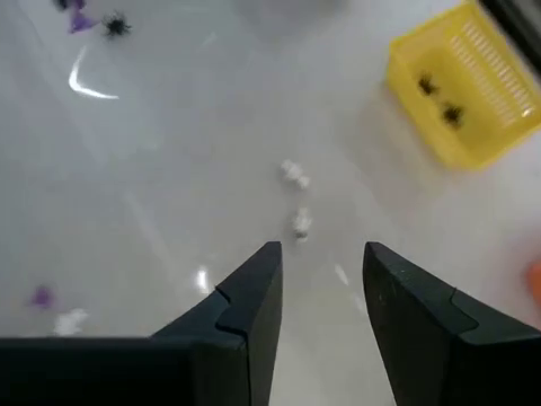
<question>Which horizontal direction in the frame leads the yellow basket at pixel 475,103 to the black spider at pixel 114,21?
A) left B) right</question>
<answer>A</answer>
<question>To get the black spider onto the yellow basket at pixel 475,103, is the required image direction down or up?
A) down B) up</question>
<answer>A</answer>
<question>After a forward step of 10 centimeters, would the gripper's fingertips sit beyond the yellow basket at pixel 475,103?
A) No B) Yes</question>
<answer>A</answer>
